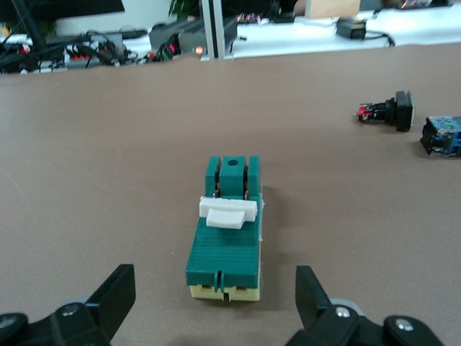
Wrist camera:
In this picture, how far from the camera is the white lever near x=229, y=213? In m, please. Maybe 0.180m.
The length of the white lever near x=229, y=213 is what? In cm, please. 3.7cm or so.
